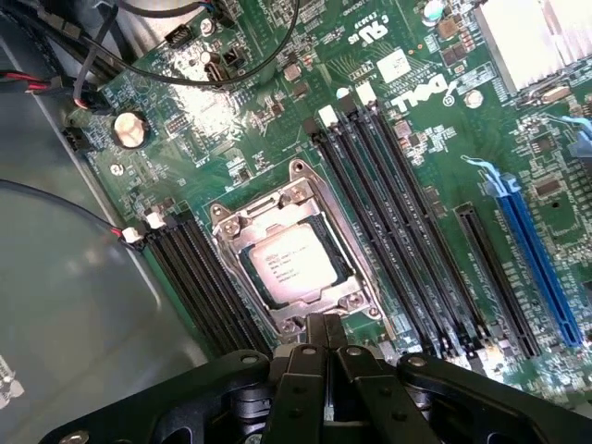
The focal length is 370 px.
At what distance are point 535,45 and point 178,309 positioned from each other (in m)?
0.244

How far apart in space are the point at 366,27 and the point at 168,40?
0.346ft

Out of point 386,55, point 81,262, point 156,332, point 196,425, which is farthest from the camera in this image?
point 156,332

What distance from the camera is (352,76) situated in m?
0.186

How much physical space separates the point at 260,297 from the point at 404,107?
5.30 inches

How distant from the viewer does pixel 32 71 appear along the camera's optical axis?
223 millimetres

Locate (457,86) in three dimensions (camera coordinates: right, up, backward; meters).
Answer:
(0.079, 0.068, -0.177)

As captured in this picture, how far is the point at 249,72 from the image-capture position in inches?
7.20

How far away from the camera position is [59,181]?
20.9 centimetres

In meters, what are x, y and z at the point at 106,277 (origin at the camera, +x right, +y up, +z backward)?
(-0.110, -0.030, -0.211)

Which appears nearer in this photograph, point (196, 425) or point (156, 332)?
point (196, 425)

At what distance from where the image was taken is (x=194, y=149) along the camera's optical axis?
8.45 inches

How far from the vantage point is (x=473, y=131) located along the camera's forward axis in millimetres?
180

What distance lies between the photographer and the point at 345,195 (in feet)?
0.646

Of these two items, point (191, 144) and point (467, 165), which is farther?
point (191, 144)

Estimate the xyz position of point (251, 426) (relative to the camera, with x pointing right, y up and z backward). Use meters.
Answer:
(-0.013, -0.057, -0.103)

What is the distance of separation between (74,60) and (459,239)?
0.263 metres

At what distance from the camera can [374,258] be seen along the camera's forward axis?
0.678ft

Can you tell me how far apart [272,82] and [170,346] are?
17.2 centimetres

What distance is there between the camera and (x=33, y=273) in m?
0.173

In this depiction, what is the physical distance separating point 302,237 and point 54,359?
0.437 ft

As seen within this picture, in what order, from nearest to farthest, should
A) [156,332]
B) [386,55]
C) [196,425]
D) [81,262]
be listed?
[196,425] < [386,55] < [81,262] < [156,332]
